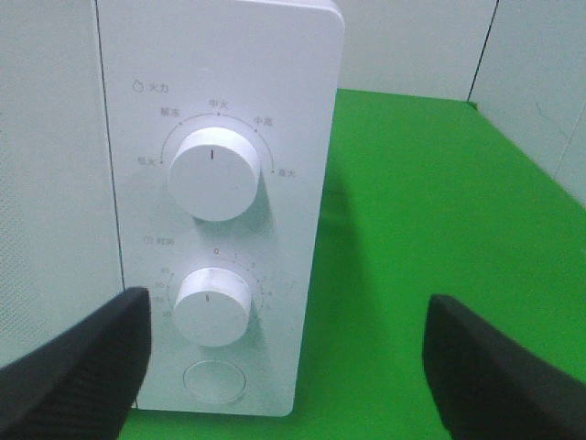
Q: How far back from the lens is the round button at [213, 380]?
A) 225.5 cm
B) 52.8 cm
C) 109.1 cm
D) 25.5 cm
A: D
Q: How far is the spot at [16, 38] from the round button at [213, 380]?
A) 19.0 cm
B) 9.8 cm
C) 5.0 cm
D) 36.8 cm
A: A
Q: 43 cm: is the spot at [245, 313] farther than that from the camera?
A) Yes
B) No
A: B
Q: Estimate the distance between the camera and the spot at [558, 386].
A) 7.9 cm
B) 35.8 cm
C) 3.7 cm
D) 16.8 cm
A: A
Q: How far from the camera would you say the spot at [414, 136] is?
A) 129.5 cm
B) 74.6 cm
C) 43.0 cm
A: B
